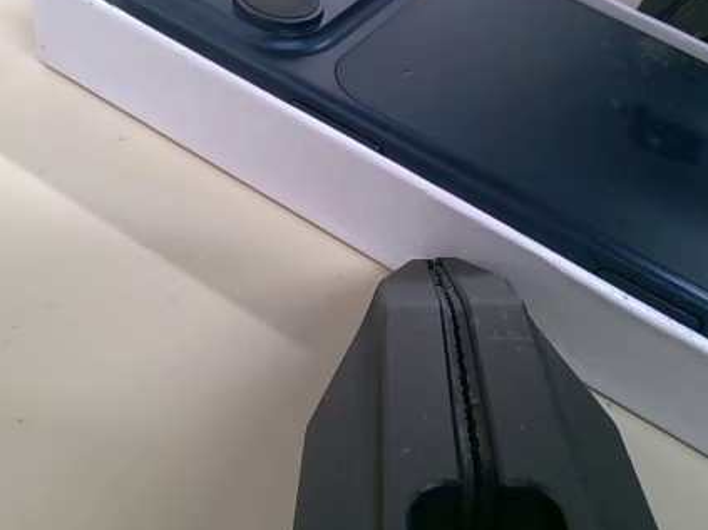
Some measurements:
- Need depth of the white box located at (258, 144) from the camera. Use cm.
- 10.2 cm
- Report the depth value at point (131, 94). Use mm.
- 113 mm
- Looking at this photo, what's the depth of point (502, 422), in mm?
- 62 mm
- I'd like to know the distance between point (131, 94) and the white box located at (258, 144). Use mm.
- 28 mm
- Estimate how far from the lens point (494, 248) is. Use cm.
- 9.1 cm
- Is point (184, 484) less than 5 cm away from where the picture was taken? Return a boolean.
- False
